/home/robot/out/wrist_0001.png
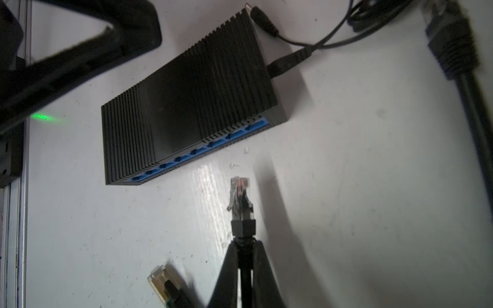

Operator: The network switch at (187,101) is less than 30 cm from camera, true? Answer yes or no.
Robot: yes
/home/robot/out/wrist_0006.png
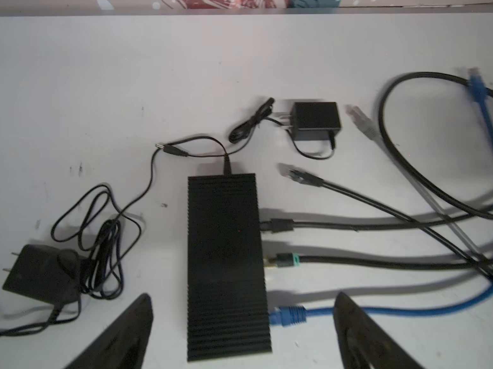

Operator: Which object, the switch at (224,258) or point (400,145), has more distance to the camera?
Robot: point (400,145)
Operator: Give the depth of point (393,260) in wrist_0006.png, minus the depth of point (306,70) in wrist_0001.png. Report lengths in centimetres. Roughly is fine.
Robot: 11 cm
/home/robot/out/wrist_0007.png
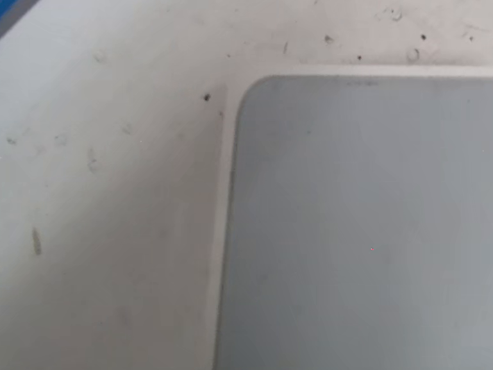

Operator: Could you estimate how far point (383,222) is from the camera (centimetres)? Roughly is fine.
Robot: around 9 cm
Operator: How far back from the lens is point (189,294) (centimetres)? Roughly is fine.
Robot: around 13 cm
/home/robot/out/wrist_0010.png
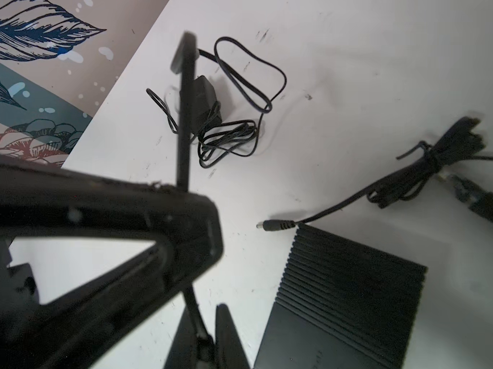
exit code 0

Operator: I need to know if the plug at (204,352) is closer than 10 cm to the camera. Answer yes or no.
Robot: yes
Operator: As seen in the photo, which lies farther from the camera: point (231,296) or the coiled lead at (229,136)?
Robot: the coiled lead at (229,136)
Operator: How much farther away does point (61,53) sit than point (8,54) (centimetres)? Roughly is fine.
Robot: around 5 cm
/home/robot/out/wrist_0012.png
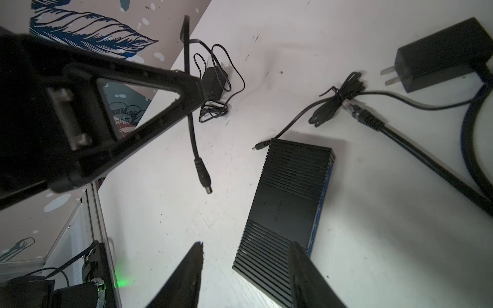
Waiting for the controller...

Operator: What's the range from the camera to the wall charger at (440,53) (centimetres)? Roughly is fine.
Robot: around 14 cm
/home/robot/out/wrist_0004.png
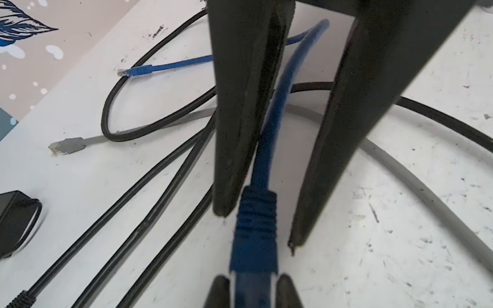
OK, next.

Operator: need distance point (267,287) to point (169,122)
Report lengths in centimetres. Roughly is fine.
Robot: around 25 cm
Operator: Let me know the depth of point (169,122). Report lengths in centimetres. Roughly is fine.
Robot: around 32 cm
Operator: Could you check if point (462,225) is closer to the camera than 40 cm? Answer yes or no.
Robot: yes
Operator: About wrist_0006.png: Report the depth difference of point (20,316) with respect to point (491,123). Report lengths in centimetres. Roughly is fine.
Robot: around -9 cm
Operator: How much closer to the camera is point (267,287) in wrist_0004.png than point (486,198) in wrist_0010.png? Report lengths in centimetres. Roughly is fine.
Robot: 6 cm
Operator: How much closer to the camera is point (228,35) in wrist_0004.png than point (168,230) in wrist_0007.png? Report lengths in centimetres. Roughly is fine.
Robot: 6 cm
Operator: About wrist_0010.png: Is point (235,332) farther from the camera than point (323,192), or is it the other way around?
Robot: point (323,192)
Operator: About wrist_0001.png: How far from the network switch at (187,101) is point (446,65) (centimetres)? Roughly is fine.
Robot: around 14 cm
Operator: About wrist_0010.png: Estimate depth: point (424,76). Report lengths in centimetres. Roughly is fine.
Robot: around 19 cm
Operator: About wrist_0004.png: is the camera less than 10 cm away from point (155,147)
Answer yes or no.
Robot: no
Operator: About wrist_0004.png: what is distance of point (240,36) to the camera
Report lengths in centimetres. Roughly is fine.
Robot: around 8 cm
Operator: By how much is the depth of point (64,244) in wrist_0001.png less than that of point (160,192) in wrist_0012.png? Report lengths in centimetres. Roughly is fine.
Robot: 14 cm
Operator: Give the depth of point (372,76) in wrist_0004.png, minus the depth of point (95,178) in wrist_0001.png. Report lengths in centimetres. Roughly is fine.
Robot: -11 cm
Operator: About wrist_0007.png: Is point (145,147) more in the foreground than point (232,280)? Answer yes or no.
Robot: no
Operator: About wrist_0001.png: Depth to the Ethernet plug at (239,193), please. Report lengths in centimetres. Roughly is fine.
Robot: around 10 cm
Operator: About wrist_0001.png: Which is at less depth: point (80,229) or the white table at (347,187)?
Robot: the white table at (347,187)
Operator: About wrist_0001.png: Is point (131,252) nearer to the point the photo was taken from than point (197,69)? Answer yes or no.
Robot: no
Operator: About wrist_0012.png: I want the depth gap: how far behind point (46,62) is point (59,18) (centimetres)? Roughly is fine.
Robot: around 27 cm
